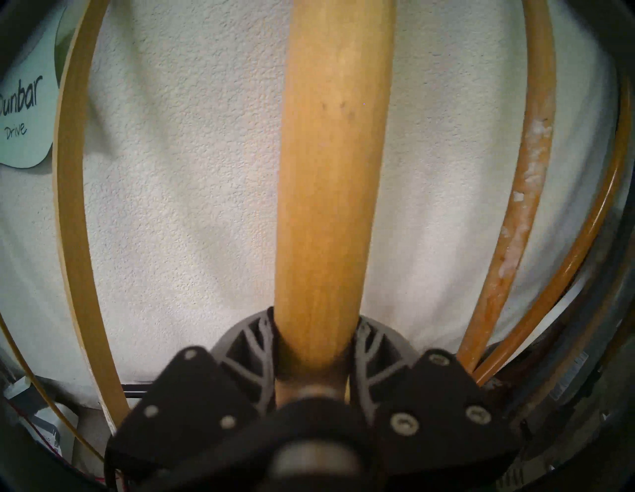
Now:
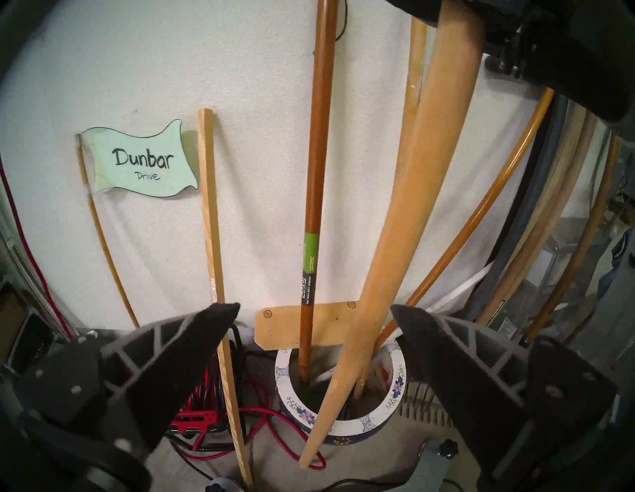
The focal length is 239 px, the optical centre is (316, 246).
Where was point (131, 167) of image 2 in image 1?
[3, 120]
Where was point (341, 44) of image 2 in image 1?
out of view
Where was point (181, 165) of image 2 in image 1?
[50, 90]
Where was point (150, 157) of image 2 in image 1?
[20, 93]
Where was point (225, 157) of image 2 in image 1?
[130, 65]
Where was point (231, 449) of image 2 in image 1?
out of view
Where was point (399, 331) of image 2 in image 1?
hidden
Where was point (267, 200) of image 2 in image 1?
[222, 162]
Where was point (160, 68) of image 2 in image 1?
out of view
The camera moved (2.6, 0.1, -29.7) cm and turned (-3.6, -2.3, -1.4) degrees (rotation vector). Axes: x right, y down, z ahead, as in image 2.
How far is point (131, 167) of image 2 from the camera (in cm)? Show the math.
Match in image 1: (3, 120)
Lens distortion: too large to triangulate
Depth ≈ 43.3 cm
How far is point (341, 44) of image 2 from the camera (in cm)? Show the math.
Match in image 1: out of view, so can't triangulate
Depth ≈ 36.4 cm
